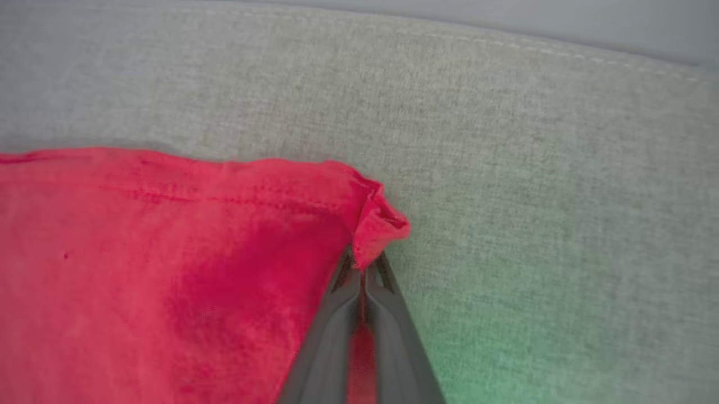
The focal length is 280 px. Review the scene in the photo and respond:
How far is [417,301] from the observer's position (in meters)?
0.099

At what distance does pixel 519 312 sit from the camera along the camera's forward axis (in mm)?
102

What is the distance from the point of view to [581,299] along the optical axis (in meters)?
0.102

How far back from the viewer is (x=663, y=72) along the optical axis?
108 millimetres

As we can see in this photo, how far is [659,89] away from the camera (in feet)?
0.343
